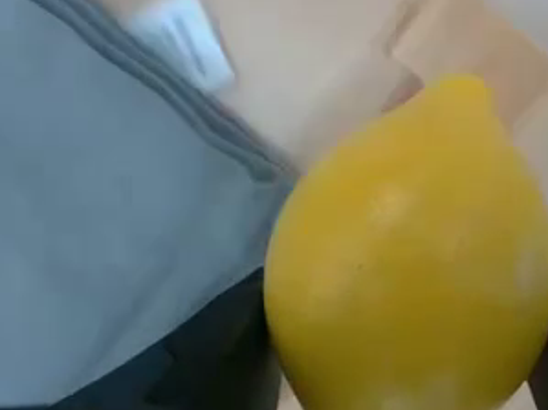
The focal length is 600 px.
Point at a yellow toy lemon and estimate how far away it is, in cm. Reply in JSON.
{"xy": [413, 268], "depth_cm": 7.4}
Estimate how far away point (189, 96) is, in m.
0.141
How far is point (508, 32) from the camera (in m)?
0.151
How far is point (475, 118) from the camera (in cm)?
8.4
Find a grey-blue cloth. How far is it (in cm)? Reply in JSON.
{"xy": [17, 200], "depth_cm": 14.4}
